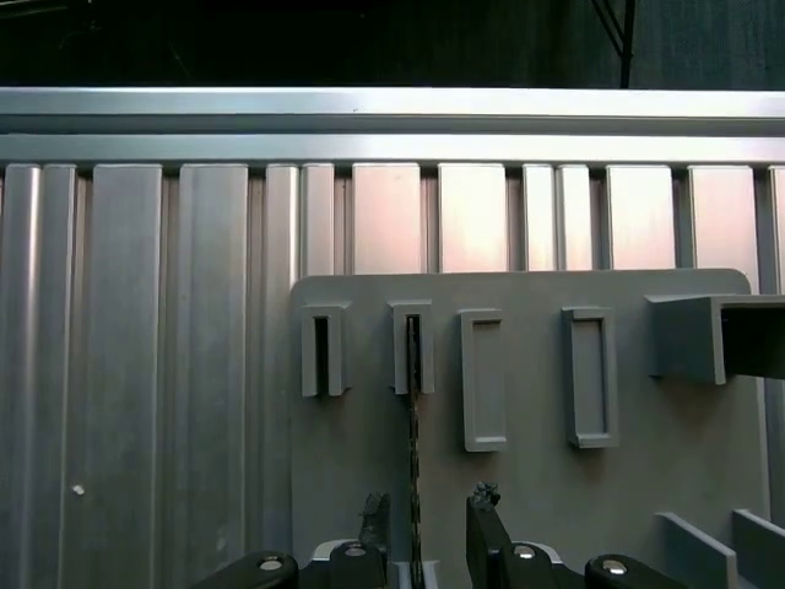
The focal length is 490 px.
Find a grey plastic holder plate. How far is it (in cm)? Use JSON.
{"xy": [682, 454], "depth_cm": 21.4}
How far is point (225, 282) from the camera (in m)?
0.22
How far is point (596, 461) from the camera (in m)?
0.21
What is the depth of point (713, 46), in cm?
109.8
